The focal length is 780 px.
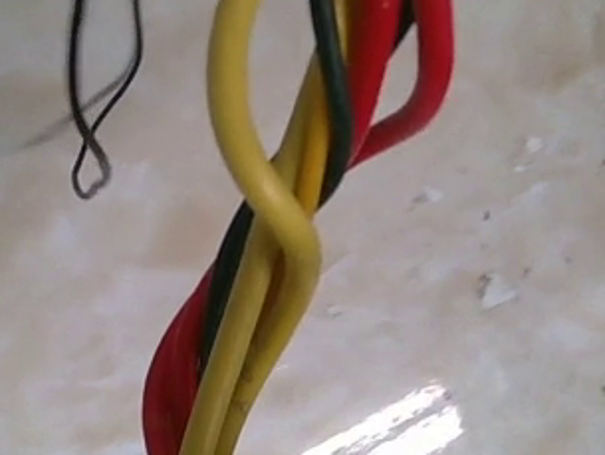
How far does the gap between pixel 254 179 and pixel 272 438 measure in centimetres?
20.9

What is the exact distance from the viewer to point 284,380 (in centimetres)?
26.0

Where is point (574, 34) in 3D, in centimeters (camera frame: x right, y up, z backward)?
(10.2, 7.3, -31.3)

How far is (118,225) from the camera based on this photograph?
240 millimetres

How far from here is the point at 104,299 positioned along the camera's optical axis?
0.24 m

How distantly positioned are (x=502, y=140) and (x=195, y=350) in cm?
23.9

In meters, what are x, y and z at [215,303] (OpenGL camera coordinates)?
(-0.009, -0.007, -0.077)

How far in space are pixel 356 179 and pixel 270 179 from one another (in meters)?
0.21

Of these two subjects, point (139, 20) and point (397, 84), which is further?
point (397, 84)

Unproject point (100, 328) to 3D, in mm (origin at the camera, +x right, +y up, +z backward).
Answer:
(-63, -31, -236)

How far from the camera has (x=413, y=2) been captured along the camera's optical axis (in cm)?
6.3

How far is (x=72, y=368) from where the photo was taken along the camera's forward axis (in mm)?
233

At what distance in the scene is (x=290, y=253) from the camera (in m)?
0.07

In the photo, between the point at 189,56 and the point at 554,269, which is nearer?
the point at 189,56

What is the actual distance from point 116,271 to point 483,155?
140 millimetres

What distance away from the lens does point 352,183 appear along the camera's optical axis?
10.76 inches

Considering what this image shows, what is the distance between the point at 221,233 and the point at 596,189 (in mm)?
150

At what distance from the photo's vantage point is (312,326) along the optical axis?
265mm

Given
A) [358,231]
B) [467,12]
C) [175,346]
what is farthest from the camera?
[467,12]

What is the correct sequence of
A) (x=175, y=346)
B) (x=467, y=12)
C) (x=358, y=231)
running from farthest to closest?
(x=467, y=12) > (x=358, y=231) > (x=175, y=346)

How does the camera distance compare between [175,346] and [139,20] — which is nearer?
[175,346]

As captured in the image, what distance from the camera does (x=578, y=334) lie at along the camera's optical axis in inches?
12.09

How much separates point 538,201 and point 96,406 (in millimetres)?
176
